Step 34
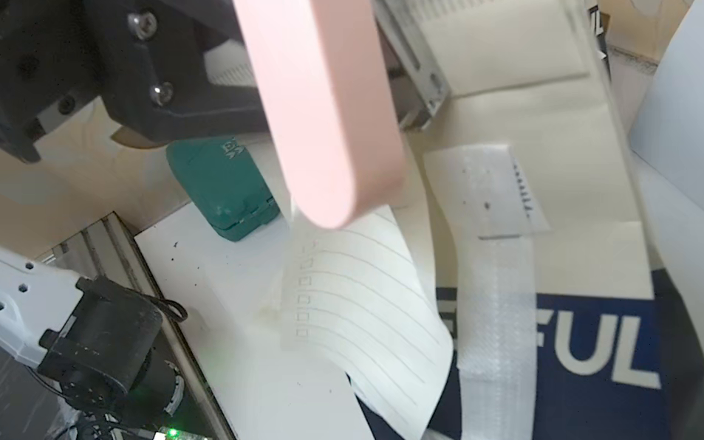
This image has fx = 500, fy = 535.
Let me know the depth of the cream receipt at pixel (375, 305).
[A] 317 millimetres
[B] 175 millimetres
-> B
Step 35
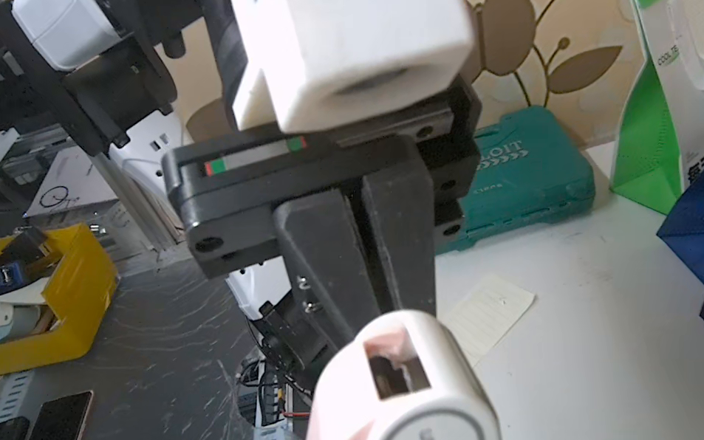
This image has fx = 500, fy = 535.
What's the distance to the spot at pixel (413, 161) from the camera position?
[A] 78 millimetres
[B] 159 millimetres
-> B
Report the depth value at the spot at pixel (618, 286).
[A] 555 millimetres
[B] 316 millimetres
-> A
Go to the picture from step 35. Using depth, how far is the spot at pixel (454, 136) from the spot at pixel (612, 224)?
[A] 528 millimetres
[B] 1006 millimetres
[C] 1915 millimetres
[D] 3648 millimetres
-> A
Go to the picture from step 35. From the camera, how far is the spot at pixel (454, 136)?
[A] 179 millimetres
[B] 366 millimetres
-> A
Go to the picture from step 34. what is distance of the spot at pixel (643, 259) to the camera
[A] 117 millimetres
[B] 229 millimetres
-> A
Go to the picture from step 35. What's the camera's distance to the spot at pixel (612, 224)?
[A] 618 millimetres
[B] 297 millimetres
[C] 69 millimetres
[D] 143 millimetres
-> A
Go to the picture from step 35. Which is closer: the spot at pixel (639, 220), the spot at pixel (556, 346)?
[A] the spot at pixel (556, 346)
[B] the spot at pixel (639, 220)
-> A
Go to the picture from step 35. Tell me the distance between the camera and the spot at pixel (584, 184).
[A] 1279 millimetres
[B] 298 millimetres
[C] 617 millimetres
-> C
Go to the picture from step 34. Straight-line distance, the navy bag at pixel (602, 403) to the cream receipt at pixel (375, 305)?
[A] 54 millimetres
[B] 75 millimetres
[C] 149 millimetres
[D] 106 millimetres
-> B
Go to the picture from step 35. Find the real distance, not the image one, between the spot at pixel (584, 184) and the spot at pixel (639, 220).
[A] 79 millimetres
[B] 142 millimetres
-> A
